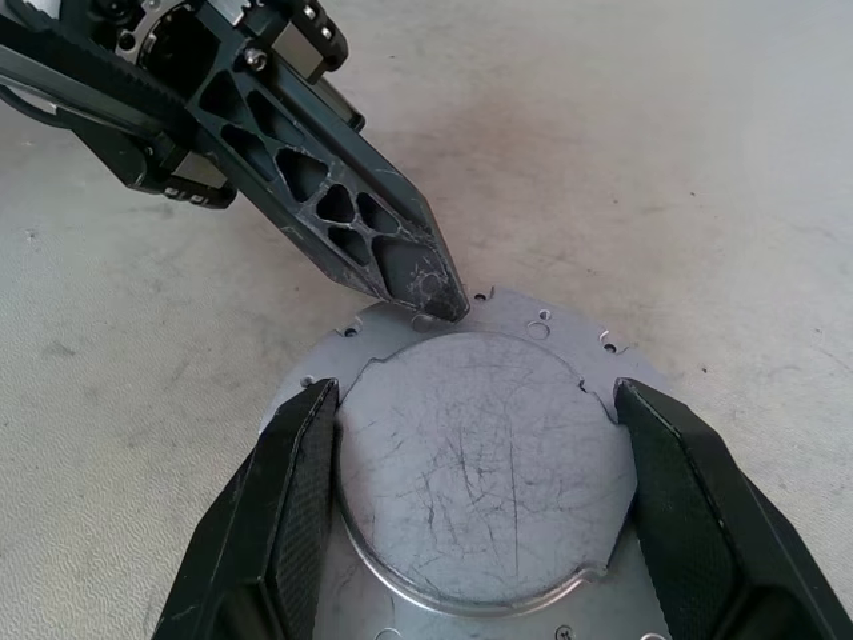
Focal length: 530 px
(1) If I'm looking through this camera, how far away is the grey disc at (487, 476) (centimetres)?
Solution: 9.3 centimetres
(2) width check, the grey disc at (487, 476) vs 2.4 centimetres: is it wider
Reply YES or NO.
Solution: YES
